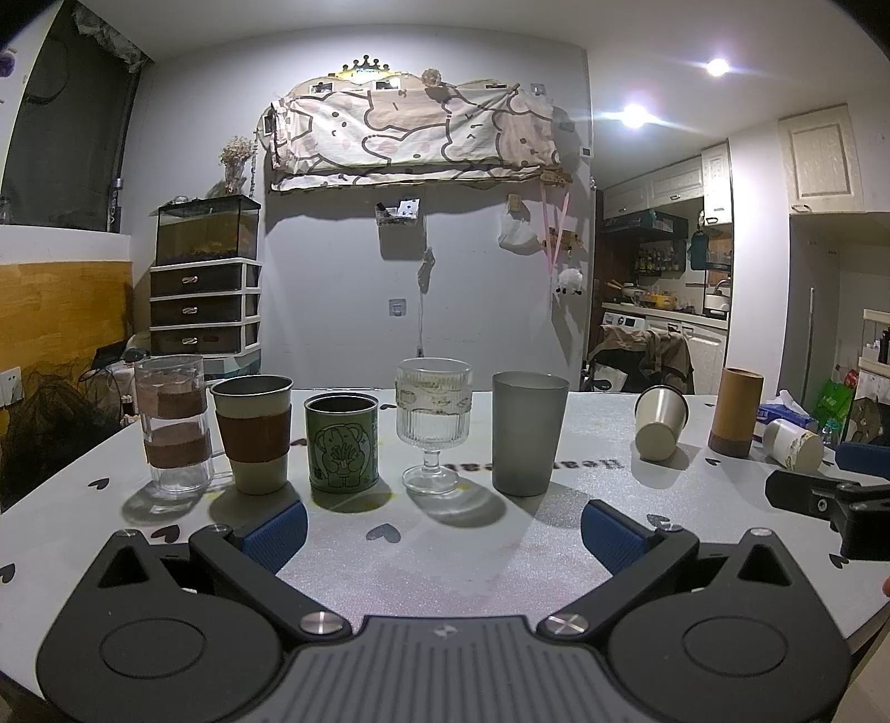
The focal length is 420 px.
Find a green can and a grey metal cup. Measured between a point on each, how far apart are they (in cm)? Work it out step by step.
Green can: at (341, 420), depth ≈ 36.5 cm
Grey metal cup: at (527, 400), depth ≈ 36.2 cm
Difference in the image plane ≈ 16.6 cm
Depth difference = 36.5 - 36.2 = 0.3 cm
Straight-line distance = √(difference in the image plane² + depth difference²) = √(16.6² + 0.3²) = 16.6 cm
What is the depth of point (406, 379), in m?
0.368
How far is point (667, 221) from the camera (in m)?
2.541
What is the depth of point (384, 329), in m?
1.312
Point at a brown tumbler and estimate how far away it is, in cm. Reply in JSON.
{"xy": [740, 387], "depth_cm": 46.5}
